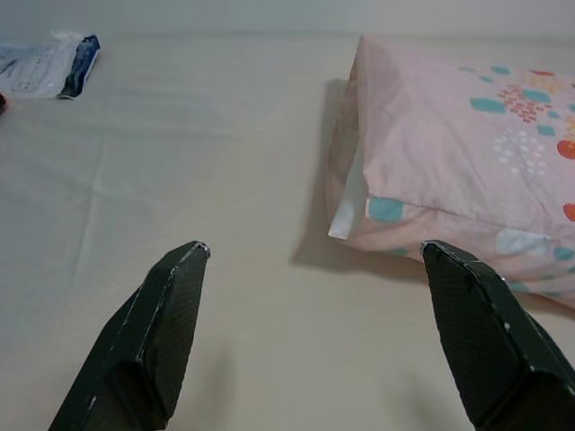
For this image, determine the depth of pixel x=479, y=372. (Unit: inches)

Approx. 3.0 inches.

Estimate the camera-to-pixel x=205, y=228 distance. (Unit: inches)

Approx. 18.6 inches.

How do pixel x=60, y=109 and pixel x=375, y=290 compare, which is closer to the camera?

Pixel x=375, y=290.

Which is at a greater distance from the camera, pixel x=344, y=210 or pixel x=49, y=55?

Pixel x=49, y=55.

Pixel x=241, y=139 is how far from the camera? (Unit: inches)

Approx. 23.3 inches.

